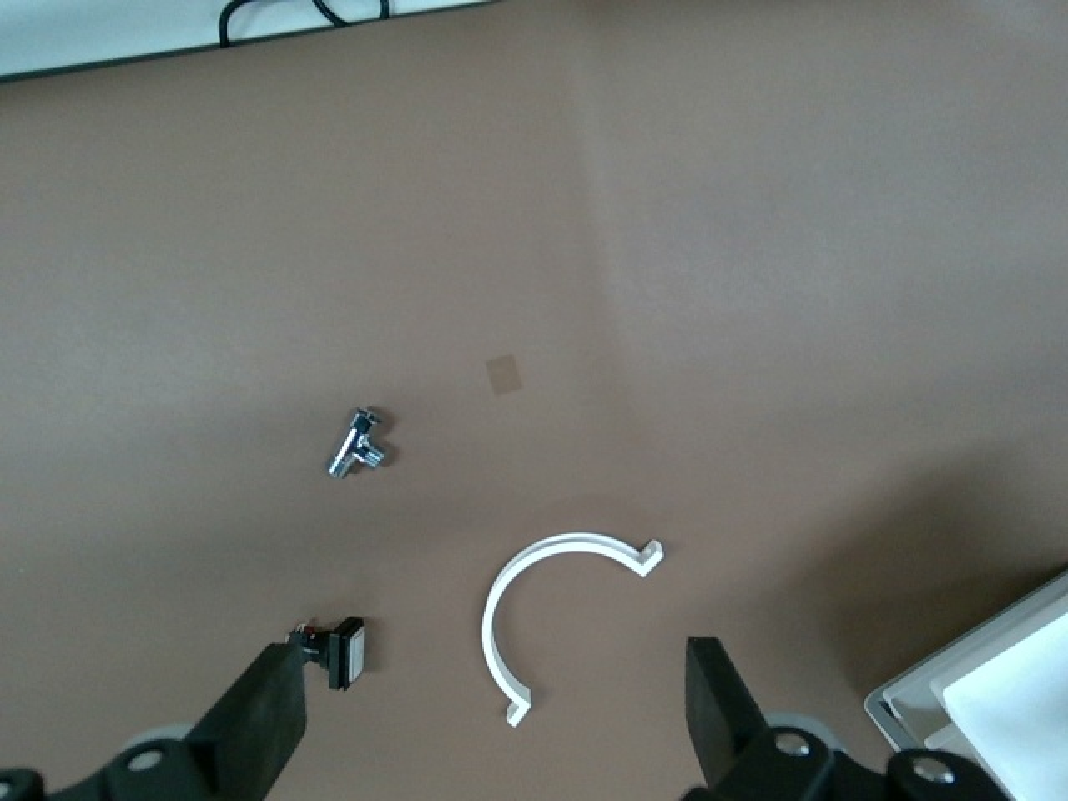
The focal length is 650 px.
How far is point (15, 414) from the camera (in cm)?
52.6
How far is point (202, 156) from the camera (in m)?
0.50
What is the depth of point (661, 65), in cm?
50.0
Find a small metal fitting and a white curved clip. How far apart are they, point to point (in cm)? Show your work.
Small metal fitting: pixel (357, 443), depth ~ 51.7 cm
White curved clip: pixel (488, 629), depth ~ 53.8 cm
Offset in the image plane ~ 18.7 cm
Depth offset = 53.8 - 51.7 = 2.1 cm
Distance = sqrt(offset in the image plane**2 + depth offset**2) = sqrt(18.7**2 + 2.1**2) = 18.8 cm
